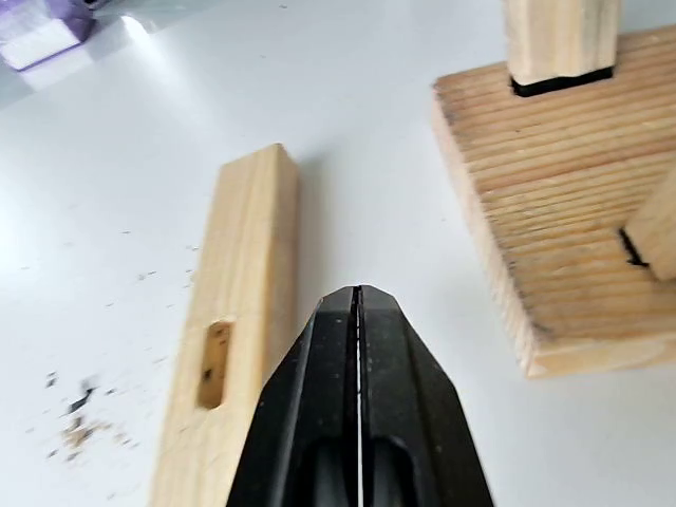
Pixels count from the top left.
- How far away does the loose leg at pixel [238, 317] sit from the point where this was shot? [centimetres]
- Roughly 11.4 centimetres
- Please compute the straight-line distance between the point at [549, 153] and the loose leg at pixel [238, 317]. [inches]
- Roughly 5.1 inches
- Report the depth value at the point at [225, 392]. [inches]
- Roughly 4.0 inches
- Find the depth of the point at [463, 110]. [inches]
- Roughly 5.6 inches
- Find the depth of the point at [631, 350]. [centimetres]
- Roughly 8.6 centimetres
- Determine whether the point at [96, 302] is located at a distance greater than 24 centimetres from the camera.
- No
